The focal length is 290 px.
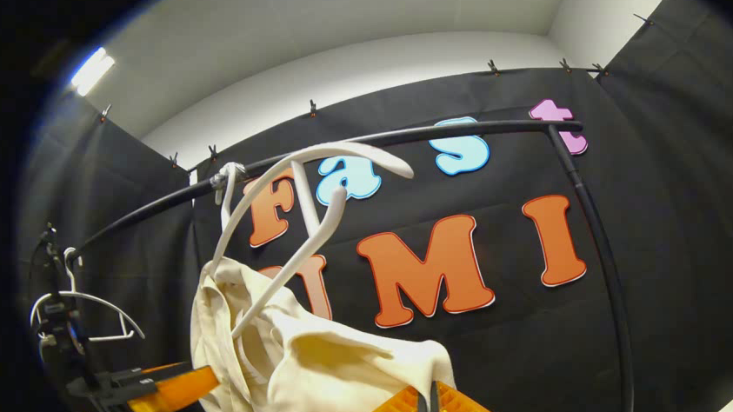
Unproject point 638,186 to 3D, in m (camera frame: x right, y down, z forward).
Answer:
(0.987, -0.148, 0.665)

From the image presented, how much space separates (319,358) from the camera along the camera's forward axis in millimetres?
150

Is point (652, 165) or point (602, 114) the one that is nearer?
point (652, 165)

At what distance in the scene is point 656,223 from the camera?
1.941ft

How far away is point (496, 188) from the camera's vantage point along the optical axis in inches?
33.16

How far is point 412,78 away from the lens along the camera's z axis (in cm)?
131.9

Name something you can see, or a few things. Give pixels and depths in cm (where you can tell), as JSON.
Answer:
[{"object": "rail", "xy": [470, 129], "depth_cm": 32.0}, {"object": "shirt", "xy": [315, 375], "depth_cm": 14.3}, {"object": "small hanger", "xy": [89, 306]}]

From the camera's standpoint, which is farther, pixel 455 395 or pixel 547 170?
pixel 547 170

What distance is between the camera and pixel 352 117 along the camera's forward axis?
1.191m

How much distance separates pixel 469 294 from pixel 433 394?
73.0 cm

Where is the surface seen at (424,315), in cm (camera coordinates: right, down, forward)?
(17.0, 37.8, 77.1)

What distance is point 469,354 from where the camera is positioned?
68.5 cm

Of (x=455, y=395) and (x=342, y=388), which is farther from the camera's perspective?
(x=342, y=388)

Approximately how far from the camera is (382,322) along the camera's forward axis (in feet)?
2.642

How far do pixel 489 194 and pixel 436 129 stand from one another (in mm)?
611

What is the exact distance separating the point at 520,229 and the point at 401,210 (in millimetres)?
394

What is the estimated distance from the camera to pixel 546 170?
810 mm

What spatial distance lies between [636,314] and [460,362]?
25.68 inches
